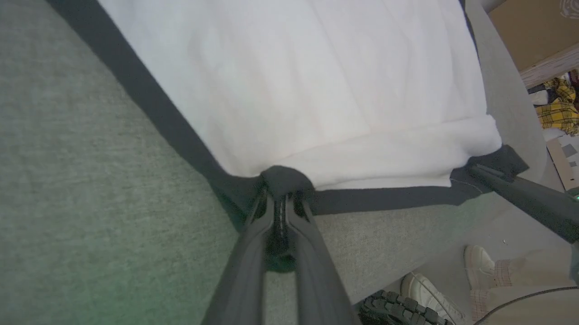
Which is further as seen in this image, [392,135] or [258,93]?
[392,135]

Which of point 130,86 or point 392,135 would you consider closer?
point 130,86

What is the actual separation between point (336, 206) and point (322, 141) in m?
0.036

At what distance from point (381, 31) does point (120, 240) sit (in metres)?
0.188

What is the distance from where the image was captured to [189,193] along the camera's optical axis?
90 mm

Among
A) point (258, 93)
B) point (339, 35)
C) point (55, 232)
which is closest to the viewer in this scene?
point (55, 232)

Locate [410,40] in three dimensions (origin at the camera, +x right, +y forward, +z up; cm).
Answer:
(9.3, 16.6, 8.9)

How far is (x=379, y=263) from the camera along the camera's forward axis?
0.143m

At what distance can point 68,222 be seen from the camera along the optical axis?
74 millimetres

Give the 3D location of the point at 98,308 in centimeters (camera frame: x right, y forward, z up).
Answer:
(-6.8, 7.6, -5.4)

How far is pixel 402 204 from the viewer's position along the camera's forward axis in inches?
5.71

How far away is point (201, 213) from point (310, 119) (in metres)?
0.070

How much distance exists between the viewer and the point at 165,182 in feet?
0.284

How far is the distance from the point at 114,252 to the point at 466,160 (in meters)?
0.229

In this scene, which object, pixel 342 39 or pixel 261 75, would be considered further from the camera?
pixel 342 39

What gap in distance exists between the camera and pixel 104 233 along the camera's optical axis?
7.8 centimetres

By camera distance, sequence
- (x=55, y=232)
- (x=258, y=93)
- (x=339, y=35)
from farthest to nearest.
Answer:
1. (x=339, y=35)
2. (x=258, y=93)
3. (x=55, y=232)

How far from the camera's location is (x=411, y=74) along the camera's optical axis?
162 millimetres

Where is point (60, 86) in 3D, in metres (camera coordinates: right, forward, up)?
(-0.081, 0.076, 0.025)

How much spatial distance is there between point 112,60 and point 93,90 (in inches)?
0.54

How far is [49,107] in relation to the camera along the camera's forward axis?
7.4 cm

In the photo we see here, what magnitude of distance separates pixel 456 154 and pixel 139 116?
0.204 metres

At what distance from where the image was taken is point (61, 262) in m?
0.072
